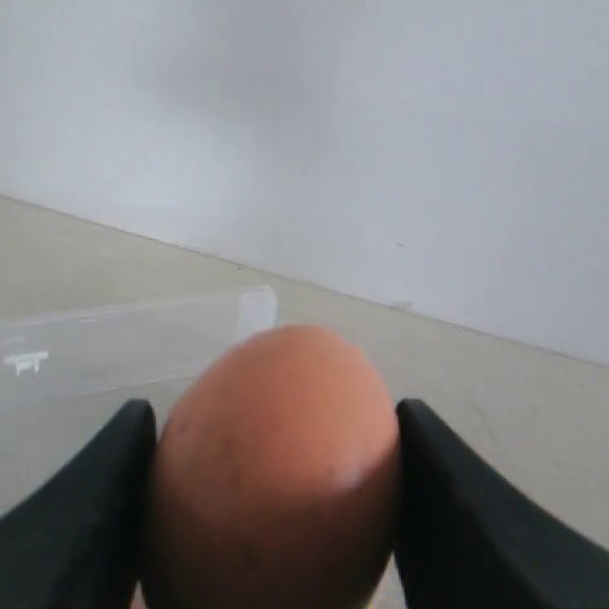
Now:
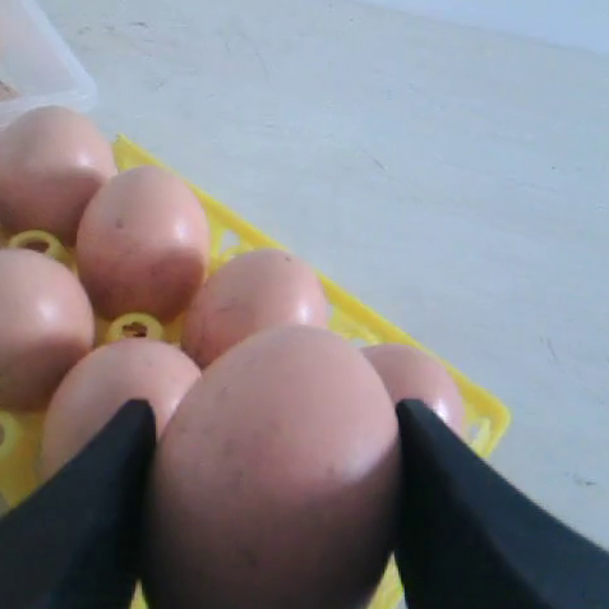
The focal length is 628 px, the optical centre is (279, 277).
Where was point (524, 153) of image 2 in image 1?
out of view
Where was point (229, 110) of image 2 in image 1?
hidden
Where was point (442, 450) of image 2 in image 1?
on the gripper
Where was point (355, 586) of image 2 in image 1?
on the gripper
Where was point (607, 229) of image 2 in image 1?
out of view
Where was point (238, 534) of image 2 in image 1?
moved
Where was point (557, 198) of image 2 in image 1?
out of view
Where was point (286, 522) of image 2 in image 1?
moved
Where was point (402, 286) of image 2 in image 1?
out of view
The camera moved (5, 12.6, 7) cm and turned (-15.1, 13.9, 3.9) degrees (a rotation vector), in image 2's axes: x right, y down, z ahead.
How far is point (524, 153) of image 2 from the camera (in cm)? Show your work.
Match in image 1: out of view, so can't triangulate
Depth by eye: about 39.1 cm
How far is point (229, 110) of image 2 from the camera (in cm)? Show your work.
Match in image 1: hidden, so can't triangulate
Depth by eye: about 37.0 cm
